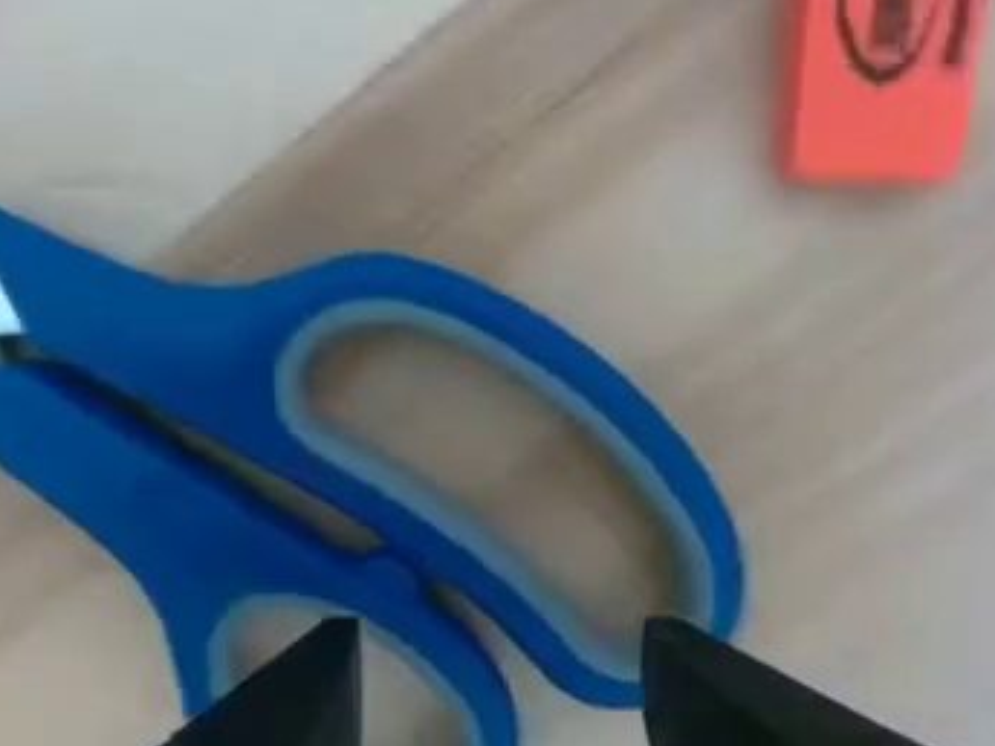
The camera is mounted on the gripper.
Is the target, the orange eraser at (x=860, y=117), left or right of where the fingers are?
Right!

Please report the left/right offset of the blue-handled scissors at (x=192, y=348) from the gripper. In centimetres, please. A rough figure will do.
It comes to 4 centimetres left.

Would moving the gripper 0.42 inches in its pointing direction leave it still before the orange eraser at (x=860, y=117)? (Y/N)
Y.

